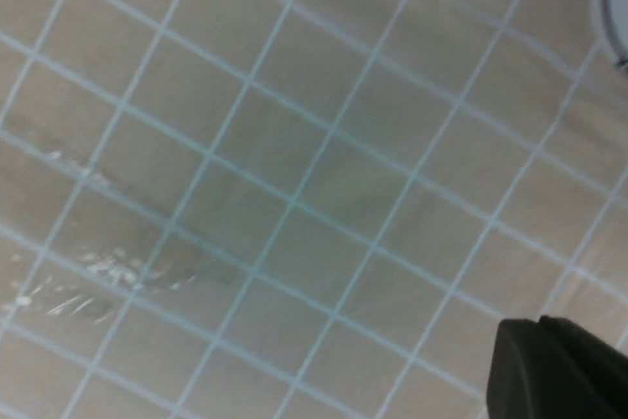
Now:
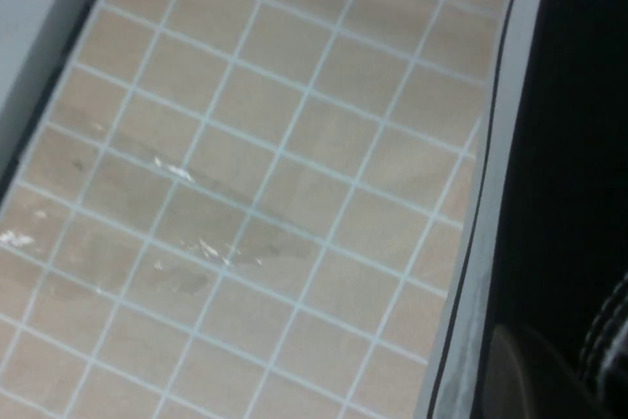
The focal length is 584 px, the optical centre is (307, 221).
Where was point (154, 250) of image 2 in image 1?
[50, 266]
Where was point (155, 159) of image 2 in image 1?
[57, 152]
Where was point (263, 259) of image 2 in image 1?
[181, 282]
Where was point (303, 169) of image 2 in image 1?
[234, 185]
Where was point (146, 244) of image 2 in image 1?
[41, 258]
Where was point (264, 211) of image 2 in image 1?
[186, 229]
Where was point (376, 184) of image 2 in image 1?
[314, 208]
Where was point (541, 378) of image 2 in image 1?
on the gripper
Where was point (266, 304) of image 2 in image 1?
[181, 332]
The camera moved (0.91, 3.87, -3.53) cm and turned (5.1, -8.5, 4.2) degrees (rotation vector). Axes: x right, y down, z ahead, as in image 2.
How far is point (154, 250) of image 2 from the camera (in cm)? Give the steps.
Same point in image 1: (50, 266)
Lens distortion: small
With the camera's turn undone = (50, 266) rotated by (-5.1, 8.5, -4.2) degrees = (151, 330)
Shift in y = 330 − 250 = 80 px
Pixels from centre = 330 − 221 = 109 px
Depth = (focal length × move down − pixels from centre × move ahead) / shift = (584 × 3.87 − 109 × (-3.53)) / 80 = (2260.08 − (-384.77)) / 80 = 2644.85 / 80 = 33.1 cm
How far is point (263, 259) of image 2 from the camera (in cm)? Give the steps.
Same point in image 1: (181, 282)
Lens distortion: small
With the camera's turn undone = (181, 282) rotated by (-5.1, 8.5, -4.2) degrees = (275, 339)
Shift in y = 339 − 259 = 80 px
Pixels from centre = 339 − 221 = 118 px
Depth = (focal length × move down − pixels from centre × move ahead) / shift = (584 × 3.87 − 118 × (-3.53)) / 80 = (2260.08 − (-416.54)) / 80 = 2676.62 / 80 = 33.5 cm
